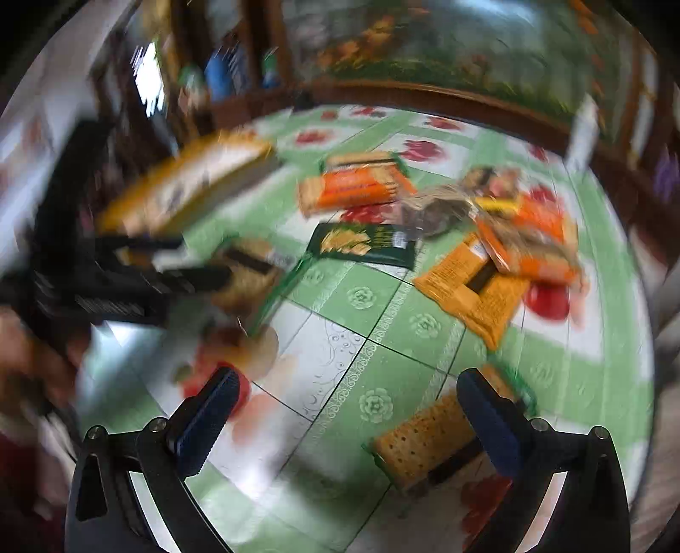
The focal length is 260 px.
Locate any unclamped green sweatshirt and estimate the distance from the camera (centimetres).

No unclamped green sweatshirt in view, so I can't say.

